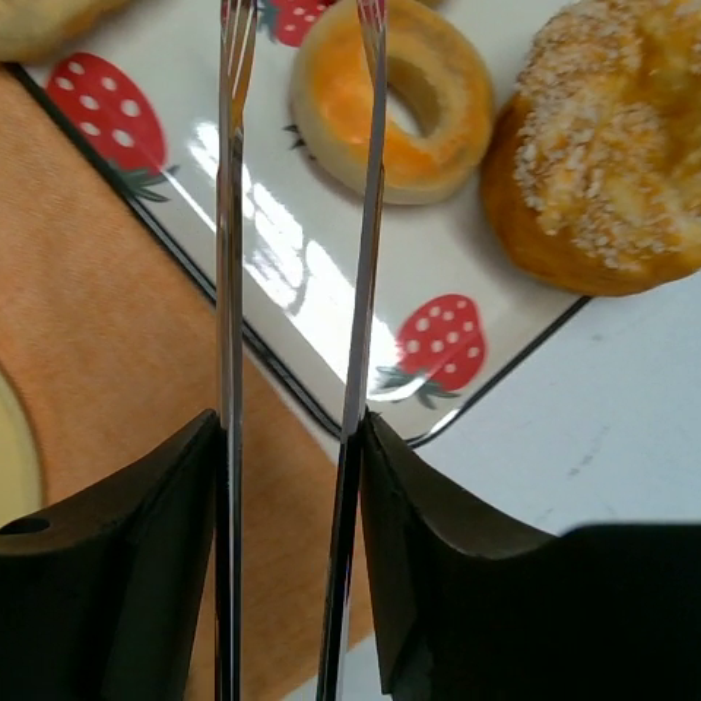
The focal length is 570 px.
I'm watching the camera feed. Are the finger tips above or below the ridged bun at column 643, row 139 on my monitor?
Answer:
Below
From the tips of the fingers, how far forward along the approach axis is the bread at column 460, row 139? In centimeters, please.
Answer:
Around 15.4 cm
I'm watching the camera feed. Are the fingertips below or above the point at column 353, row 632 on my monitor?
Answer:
Above
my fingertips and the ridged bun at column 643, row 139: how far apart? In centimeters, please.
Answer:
Around 19.3 cm
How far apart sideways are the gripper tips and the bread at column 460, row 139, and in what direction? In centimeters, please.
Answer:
7.0 cm right
